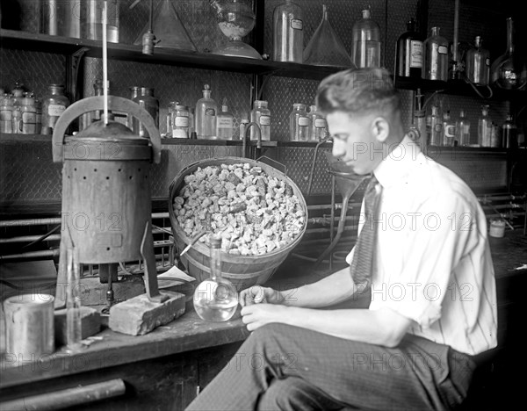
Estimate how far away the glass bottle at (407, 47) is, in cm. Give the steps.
Endpoints: (411, 17), (407, 77)
Real size ≈ 31.9 cm
Size in pixels = √((411 − 407)² + (77 − 17)²) = 60 px
Focal length ≈ 550 px
Depth = focal length × real size ÷ size in pixels = 550 × 31.9 ÷ 60 = 292.4 cm
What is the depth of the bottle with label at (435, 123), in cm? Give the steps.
Endpoints: (433, 105), (435, 146)
Real size ≈ 23.6 cm
Size in pixels = √((435 − 433)² + (146 − 105)²) = 41 px
Depth = focal length × real size ÷ size in pixels = 550 × 23.6 ÷ 41 = 316.6 cm
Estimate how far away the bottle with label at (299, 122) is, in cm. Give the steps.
Endpoints: (299, 103), (299, 141)
Real size ≈ 19.2 cm
Size in pixels = 141 − 103 = 38 px
Depth = focal length × real size ÷ size in pixels = 550 × 19.2 ÷ 38 = 277.9 cm
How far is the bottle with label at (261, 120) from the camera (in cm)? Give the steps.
Endpoints: (263, 100), (262, 141)
Real size ≈ 19.5 cm
Size in pixels = √((263 − 262)² + (141 − 100)²) = 41 px
Depth = focal length × real size ÷ size in pixels = 550 × 19.5 ÷ 41 = 261.6 cm
